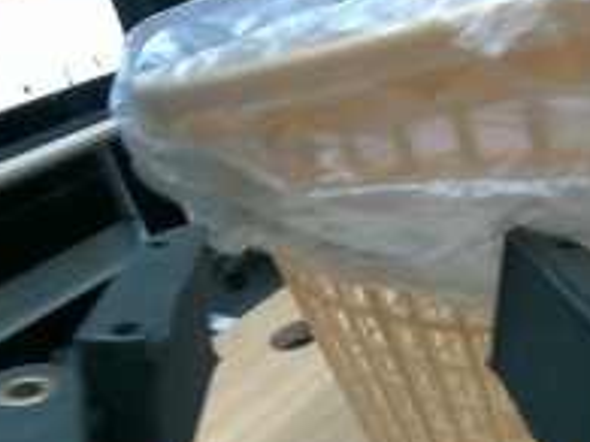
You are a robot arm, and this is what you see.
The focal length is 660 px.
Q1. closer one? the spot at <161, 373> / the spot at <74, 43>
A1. the spot at <161, 373>

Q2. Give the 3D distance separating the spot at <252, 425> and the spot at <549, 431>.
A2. 39.2 centimeters

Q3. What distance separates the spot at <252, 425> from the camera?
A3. 45.5 centimeters

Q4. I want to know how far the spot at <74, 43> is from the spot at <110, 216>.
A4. 55.2 centimeters

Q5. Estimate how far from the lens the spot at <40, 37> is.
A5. 196.7 centimeters

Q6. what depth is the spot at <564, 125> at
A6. 9.4 centimeters

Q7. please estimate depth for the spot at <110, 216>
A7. 220.3 centimeters

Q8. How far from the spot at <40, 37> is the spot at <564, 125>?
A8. 209.6 centimeters

